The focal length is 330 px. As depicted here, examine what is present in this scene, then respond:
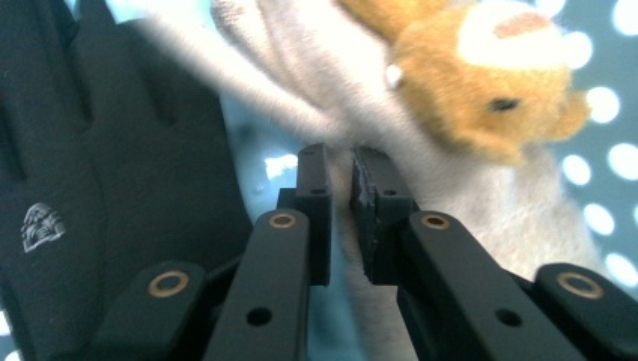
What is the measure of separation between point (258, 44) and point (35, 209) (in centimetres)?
9.0

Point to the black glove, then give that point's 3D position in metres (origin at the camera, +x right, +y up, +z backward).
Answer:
[97,173], at (-0.071, 0.002, -0.104)

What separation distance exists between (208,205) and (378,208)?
56 mm

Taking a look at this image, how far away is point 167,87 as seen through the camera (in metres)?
0.108

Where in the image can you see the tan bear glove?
[482, 97]

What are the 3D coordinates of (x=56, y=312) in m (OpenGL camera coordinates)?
(-0.082, -0.041, -0.101)

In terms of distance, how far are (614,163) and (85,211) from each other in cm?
14.9

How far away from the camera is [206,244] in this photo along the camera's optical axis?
10.2 cm

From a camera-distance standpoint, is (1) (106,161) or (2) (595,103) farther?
(1) (106,161)

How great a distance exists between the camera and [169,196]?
10.3cm

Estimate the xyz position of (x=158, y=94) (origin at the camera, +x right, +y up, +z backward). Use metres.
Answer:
(-0.052, 0.028, -0.107)

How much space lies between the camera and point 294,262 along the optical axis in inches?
2.48

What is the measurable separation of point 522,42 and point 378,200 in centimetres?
5.2

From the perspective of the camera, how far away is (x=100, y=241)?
0.102 metres

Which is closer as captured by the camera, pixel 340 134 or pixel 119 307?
pixel 119 307

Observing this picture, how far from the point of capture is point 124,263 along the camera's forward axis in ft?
0.330

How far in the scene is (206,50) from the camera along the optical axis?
0.332 feet

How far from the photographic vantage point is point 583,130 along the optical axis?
0.253 feet

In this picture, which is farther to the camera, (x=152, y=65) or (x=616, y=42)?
(x=152, y=65)
